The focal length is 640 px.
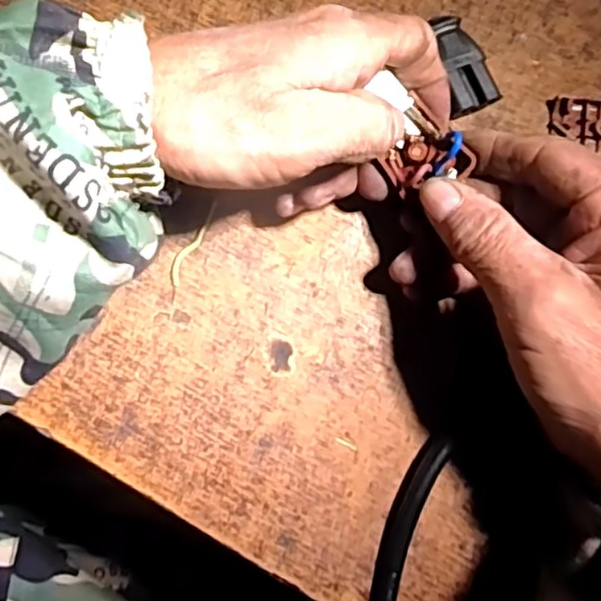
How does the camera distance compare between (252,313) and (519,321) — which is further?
(252,313)

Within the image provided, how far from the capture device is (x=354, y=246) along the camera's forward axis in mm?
289

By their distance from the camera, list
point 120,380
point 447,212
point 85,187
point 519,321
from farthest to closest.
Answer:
1. point 120,380
2. point 447,212
3. point 519,321
4. point 85,187

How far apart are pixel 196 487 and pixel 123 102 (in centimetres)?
16.0

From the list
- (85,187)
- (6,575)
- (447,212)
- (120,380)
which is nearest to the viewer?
(85,187)

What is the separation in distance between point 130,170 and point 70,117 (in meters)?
0.029

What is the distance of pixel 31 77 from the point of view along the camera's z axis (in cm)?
18.1

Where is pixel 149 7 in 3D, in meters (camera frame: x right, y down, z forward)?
(-0.072, -0.139, 0.283)

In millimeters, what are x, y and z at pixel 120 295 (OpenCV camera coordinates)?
(-78, -3, 277)

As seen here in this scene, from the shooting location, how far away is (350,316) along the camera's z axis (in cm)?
28.8

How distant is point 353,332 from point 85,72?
157 mm

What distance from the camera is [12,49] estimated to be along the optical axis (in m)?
0.186

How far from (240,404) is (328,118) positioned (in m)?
0.131

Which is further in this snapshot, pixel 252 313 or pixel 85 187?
pixel 252 313

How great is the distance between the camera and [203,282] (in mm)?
281

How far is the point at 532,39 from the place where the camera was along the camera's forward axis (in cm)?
30.3

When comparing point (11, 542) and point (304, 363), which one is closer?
point (304, 363)

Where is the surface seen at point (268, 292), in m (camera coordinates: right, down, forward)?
(-0.015, -0.004, 0.285)

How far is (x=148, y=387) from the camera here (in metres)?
0.278

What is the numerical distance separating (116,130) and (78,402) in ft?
0.418

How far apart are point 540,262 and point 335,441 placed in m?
0.114

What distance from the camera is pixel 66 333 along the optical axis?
0.237 m

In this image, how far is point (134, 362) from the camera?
0.277m
